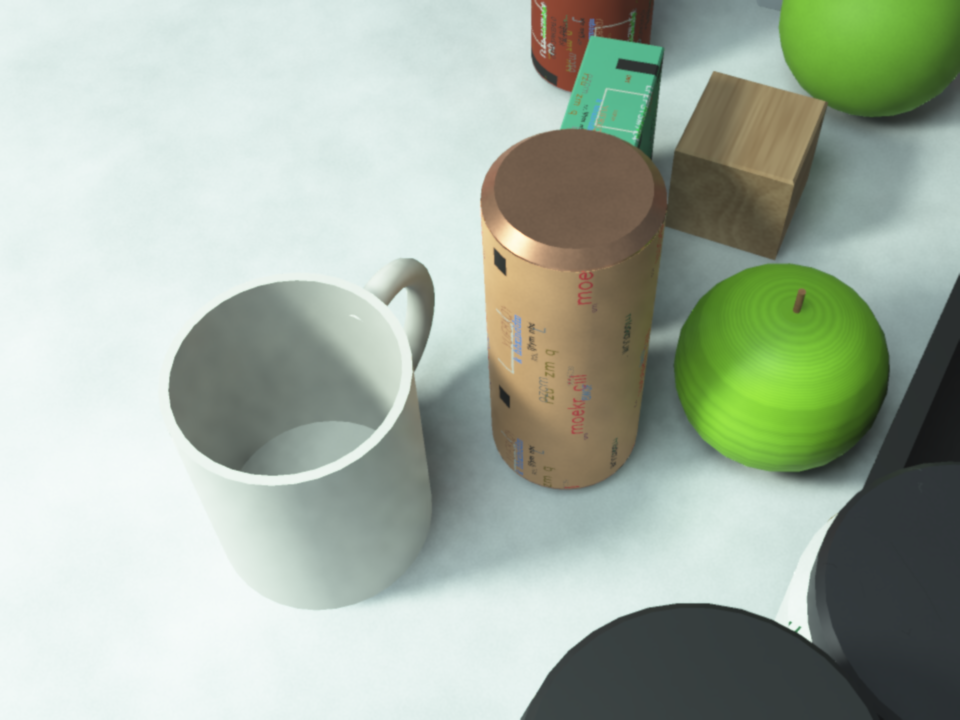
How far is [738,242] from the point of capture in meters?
0.505

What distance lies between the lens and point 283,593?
42.0 centimetres

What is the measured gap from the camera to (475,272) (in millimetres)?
507

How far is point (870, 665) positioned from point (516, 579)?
0.538ft

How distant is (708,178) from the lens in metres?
0.483

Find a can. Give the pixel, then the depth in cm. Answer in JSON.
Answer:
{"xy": [569, 301], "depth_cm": 35.4}

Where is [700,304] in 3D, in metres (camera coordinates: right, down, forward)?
(0.076, -0.019, 0.433)

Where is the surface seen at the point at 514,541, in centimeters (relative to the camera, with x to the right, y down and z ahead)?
(1.2, 6.4, 44.0)

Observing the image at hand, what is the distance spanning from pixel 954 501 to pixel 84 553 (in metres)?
0.291

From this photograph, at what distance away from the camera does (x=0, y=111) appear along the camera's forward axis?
56.9cm

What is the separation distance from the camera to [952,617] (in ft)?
0.960

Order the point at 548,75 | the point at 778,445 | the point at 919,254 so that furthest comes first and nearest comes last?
the point at 548,75, the point at 919,254, the point at 778,445

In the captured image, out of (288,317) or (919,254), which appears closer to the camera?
(288,317)

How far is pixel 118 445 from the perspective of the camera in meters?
0.468

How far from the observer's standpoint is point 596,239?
13.48 inches

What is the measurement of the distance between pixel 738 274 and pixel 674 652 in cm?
20.3

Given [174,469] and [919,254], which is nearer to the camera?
[174,469]

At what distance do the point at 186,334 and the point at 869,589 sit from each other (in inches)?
8.32
